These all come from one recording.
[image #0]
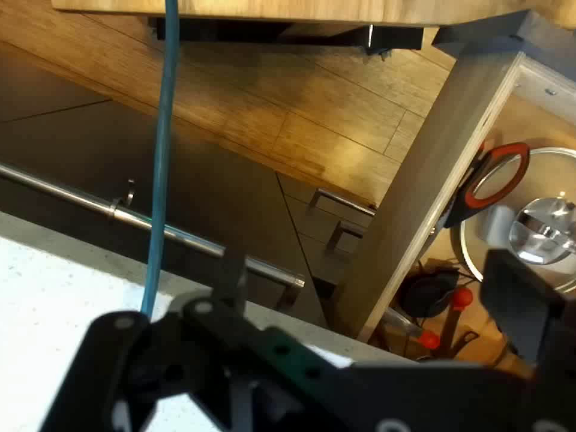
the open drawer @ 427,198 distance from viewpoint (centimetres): 40.7
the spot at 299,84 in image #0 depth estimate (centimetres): 116.1
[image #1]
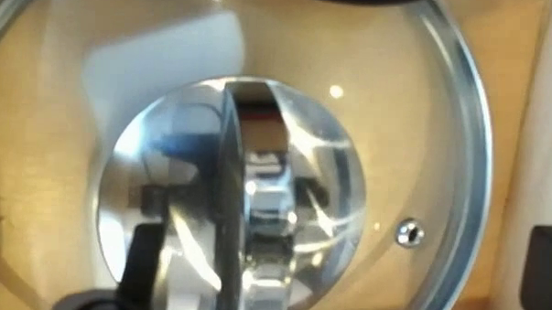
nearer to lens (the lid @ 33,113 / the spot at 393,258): lid @ 33,113
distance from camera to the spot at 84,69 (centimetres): 18.7
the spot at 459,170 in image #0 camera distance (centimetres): 38.4
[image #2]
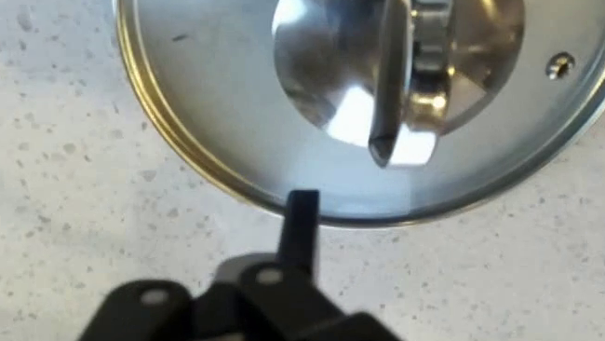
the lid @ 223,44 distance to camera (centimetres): 22.5
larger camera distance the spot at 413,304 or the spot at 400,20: spot at 413,304
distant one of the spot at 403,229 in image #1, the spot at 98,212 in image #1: spot at 403,229 in image #1
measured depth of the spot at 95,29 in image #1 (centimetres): 19.3
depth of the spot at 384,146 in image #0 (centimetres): 123.7
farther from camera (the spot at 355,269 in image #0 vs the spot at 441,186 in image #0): spot at 355,269 in image #0
